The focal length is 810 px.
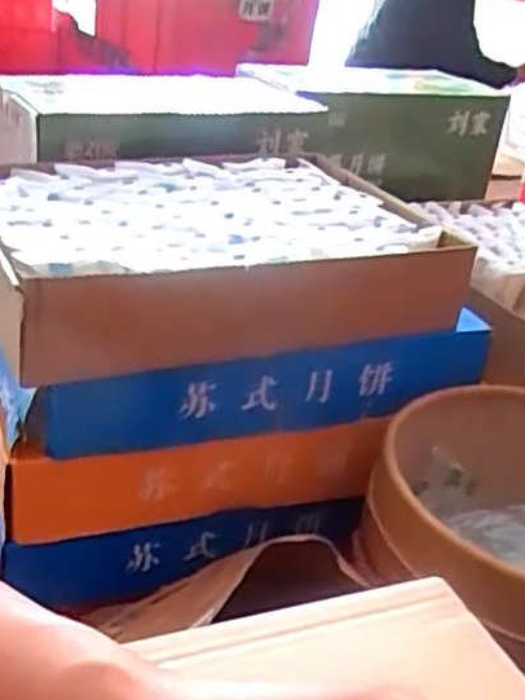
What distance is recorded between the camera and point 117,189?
854mm

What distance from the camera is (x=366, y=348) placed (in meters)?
0.79

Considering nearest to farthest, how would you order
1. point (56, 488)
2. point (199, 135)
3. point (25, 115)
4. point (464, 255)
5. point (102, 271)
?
point (102, 271)
point (56, 488)
point (464, 255)
point (25, 115)
point (199, 135)

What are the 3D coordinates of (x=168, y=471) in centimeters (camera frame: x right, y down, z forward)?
(-8.8, 11.4, 75.2)

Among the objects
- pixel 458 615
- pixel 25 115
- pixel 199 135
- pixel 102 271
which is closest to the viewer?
pixel 458 615

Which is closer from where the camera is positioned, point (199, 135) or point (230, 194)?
point (230, 194)

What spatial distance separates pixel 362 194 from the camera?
920mm

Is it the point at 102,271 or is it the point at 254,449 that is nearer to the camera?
the point at 102,271

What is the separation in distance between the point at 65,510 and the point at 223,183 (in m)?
0.39

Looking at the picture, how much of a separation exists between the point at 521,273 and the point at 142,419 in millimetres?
631

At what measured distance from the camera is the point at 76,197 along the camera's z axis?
801mm

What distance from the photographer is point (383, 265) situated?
30.31 inches

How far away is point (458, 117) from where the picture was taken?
1.39 m

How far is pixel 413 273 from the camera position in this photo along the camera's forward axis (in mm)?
787

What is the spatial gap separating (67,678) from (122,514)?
0.53 m

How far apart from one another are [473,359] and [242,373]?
284 mm

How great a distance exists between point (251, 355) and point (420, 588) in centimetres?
31.5

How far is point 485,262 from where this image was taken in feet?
3.66

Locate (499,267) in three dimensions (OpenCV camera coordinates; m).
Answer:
(0.322, -0.112, 1.120)

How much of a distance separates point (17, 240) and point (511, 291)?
715mm

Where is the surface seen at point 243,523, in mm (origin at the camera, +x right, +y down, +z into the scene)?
(-20, 179, 830)

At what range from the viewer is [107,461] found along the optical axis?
2.375 ft

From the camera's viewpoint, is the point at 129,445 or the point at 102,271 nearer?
the point at 102,271
